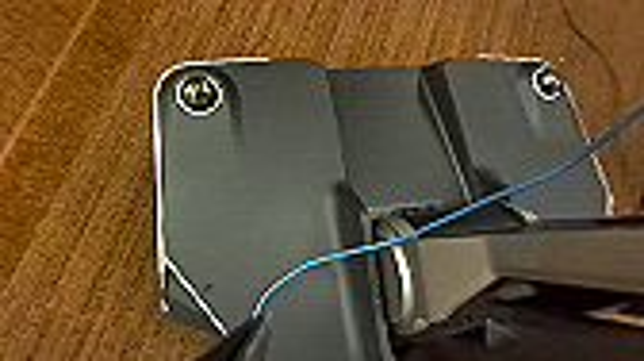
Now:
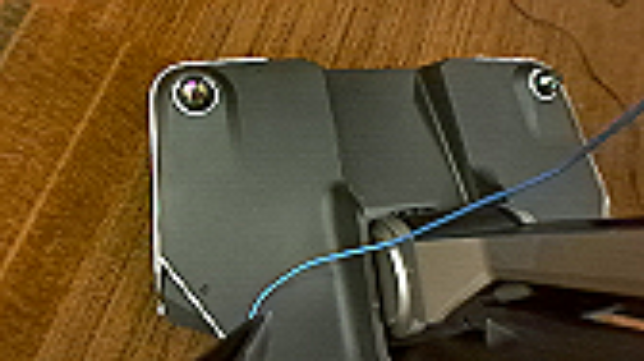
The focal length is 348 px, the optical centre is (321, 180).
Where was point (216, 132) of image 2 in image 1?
[219, 132]
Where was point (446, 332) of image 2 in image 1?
[448, 331]
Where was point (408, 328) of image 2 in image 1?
[411, 327]
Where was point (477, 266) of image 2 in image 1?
[480, 266]
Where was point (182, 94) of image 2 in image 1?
[185, 94]
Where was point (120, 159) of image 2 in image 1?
[124, 158]
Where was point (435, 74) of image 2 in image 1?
[438, 75]
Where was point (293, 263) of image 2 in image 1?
[294, 262]
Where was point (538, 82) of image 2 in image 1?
[541, 82]
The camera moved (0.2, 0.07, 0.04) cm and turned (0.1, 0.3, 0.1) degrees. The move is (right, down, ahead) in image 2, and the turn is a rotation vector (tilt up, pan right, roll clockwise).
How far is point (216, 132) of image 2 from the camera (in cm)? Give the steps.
Match in image 1: (219, 132)
Lens distortion: small
With the camera's turn undone = (219, 132) rotated by (-0.1, -0.3, -0.1) degrees = (217, 133)
Parallax in x = 217 - 216 = 1 px, too small to triangulate
Estimated depth ≈ 42.6 cm
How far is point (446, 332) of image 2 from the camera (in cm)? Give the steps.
Match in image 1: (448, 331)
Lens distortion: small
With the camera's turn undone = (448, 331) rotated by (-0.1, -0.3, -0.1) degrees = (446, 331)
Parallax in y = 331 - 332 = -1 px, too small to triangulate
Estimated depth ≈ 32.1 cm
